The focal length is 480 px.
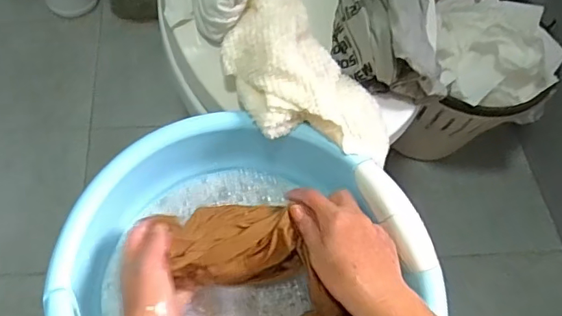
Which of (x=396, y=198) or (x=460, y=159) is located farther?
(x=460, y=159)

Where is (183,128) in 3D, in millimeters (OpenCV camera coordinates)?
(-104, -32, 503)

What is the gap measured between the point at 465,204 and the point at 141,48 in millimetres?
753

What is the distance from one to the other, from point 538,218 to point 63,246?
913 millimetres

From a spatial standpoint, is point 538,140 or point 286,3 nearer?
point 286,3

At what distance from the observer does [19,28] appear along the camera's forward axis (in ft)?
3.465

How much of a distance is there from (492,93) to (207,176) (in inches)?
19.20

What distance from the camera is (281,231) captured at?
1.545 ft

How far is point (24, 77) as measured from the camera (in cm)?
100.4

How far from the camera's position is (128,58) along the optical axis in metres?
1.039

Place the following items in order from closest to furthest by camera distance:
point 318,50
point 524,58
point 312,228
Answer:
point 312,228
point 318,50
point 524,58

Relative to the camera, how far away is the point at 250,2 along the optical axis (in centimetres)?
53.8

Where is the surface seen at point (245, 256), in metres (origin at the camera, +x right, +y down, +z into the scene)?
(-0.036, 0.095, 0.475)

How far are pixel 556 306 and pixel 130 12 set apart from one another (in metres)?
1.040

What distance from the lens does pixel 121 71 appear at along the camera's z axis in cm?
103.1

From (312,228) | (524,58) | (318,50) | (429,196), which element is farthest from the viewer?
(429,196)

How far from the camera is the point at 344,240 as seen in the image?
0.437 metres

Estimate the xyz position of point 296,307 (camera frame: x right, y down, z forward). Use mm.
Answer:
(13, 151, 511)

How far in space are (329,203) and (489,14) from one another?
0.523 metres

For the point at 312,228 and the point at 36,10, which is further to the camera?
the point at 36,10

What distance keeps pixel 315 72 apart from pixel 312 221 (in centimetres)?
15.7

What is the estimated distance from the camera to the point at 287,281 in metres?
0.518

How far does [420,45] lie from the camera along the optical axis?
20.01 inches
